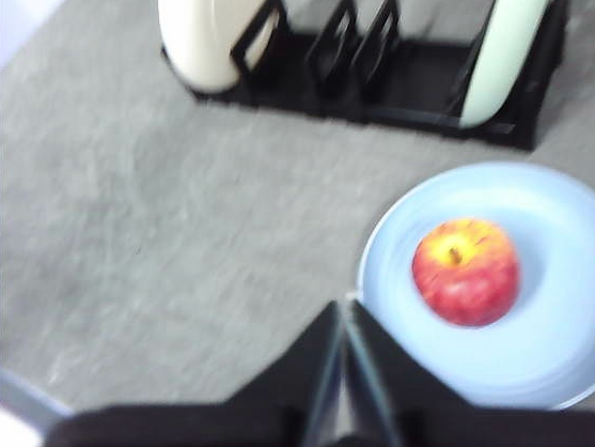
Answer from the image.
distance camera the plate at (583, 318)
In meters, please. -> 0.342 meters.
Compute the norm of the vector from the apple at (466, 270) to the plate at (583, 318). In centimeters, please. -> 10.1 centimeters.
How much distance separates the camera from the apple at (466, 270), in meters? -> 0.313 meters.
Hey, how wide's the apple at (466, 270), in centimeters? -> 7.0 centimeters.
